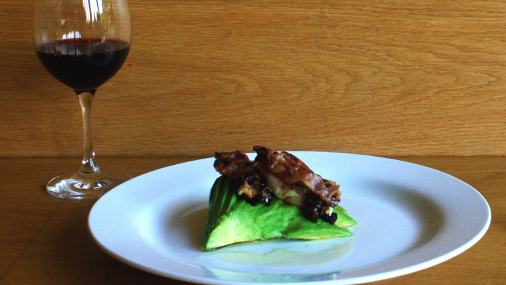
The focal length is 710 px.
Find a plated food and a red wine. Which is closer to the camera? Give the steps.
Plated food: at (272, 201), depth ≈ 49.8 cm
Red wine: at (83, 61), depth ≈ 55.8 cm
Compare the depths: 49.8 < 55.8
Closer: plated food
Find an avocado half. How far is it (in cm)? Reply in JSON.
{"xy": [262, 220], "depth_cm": 48.6}
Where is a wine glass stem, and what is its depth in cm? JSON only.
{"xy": [88, 136], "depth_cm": 61.4}
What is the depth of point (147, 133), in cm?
69.3
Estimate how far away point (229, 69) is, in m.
0.68
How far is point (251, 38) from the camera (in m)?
0.67
